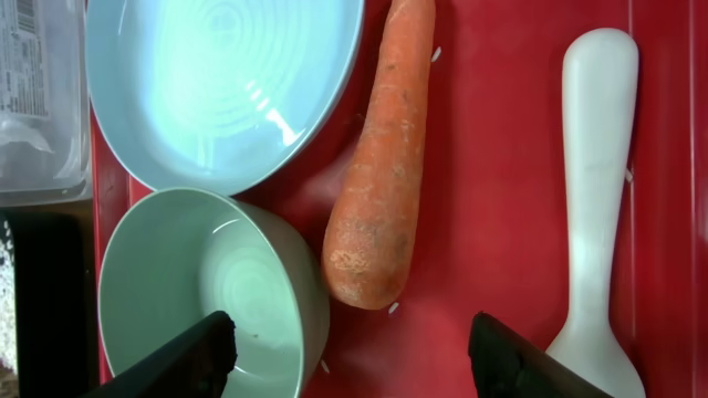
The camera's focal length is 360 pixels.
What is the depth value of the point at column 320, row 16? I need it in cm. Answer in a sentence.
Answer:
The camera is separated from the point at column 320, row 16 by 17.3 cm.
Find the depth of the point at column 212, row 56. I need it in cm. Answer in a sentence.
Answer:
The distance from the camera to the point at column 212, row 56 is 20.2 cm.
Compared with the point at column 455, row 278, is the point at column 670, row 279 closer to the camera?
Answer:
yes
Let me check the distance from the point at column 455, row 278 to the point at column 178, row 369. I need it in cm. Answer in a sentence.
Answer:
Measured in 3D, the distance from the point at column 455, row 278 to the point at column 178, row 369 is 11.5 cm.
